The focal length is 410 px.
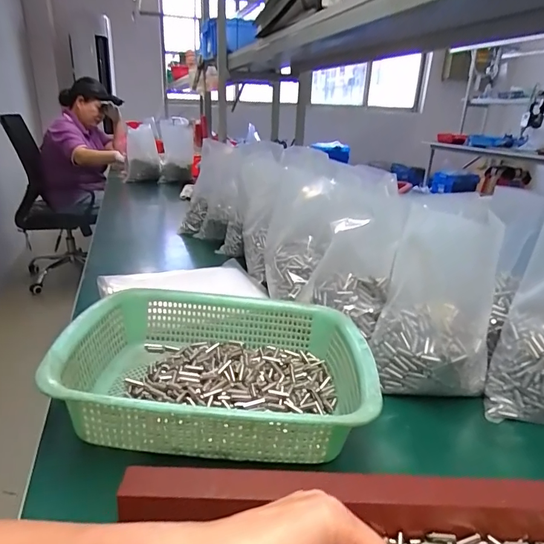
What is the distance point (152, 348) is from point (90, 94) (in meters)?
1.984

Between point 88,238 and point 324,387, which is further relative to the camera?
point 88,238

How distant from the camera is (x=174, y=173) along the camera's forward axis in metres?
1.617

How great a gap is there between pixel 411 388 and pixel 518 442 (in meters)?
0.121

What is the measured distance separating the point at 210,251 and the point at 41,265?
201.9 cm

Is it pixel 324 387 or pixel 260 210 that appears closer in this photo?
pixel 324 387

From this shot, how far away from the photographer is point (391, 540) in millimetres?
303

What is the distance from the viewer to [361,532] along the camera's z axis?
224 millimetres

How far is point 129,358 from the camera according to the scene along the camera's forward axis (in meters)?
0.487

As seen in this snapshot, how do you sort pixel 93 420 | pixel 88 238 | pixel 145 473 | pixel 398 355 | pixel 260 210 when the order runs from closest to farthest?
pixel 145 473
pixel 93 420
pixel 398 355
pixel 260 210
pixel 88 238

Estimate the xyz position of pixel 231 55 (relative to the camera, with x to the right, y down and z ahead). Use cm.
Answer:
(-13.0, -69.8, 131.3)

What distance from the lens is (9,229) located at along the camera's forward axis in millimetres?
2165

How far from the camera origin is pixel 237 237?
0.858 m

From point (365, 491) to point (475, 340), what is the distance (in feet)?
0.741

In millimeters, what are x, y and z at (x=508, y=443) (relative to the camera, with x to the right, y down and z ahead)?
(255, 185, 437)

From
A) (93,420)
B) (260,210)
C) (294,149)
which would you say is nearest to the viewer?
(93,420)

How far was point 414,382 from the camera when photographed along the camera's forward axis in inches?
17.79

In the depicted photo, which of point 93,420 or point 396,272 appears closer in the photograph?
point 93,420

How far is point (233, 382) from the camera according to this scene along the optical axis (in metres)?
0.406

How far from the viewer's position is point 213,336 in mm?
523

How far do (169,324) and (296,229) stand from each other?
26.1 cm

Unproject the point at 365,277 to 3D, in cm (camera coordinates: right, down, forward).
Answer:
(12.5, 0.7, 54.6)

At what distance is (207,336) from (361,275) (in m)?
0.219
